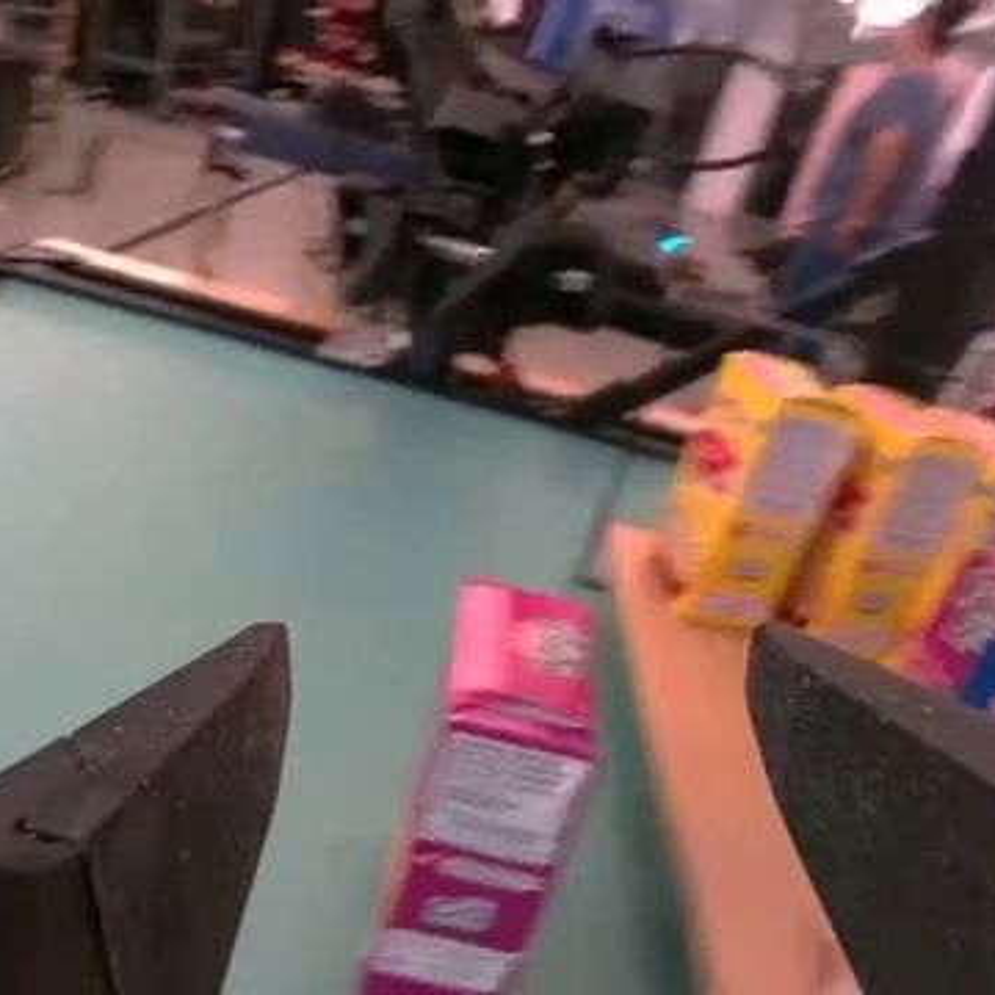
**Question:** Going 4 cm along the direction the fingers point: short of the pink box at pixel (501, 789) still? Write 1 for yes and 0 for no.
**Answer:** 1

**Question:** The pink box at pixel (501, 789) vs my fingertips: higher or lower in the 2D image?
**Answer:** lower

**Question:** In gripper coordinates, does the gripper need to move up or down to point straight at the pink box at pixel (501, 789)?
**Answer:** down

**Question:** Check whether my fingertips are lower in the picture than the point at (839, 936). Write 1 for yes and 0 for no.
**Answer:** 0

